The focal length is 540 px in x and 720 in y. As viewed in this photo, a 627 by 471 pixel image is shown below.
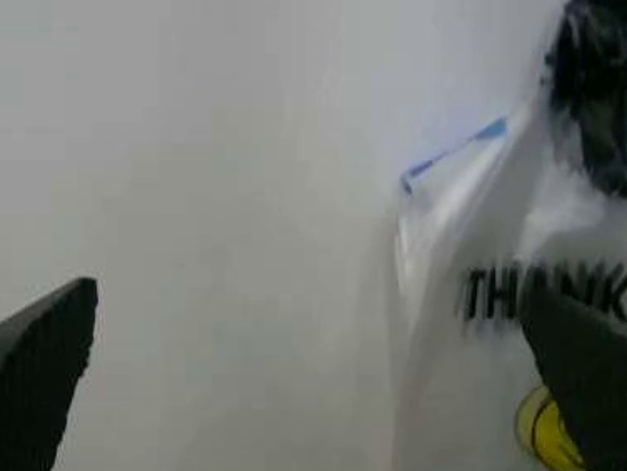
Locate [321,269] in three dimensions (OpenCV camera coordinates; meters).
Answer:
(0.005, 0.022, 0.447)

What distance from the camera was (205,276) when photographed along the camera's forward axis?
433 mm

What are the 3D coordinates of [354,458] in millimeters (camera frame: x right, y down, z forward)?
(35, 143, 458)

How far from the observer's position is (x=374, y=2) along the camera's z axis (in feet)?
1.454

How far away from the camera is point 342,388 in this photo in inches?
17.87

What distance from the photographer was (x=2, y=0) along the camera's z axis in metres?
0.401

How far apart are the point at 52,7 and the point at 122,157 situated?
3.89 inches

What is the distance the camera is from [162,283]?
1.406ft

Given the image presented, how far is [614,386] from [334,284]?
0.353 meters

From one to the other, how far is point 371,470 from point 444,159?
0.202 meters

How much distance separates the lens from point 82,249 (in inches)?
16.46

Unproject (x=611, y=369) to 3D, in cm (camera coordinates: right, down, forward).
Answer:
(5.2, 1.8, 9.9)

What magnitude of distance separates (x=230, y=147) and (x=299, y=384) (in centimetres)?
15.6

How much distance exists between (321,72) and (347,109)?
0.030 metres

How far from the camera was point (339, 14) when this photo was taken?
440 millimetres

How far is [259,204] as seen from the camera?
43.7 cm

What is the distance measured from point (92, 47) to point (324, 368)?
10.46 inches

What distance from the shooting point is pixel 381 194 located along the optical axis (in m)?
0.451
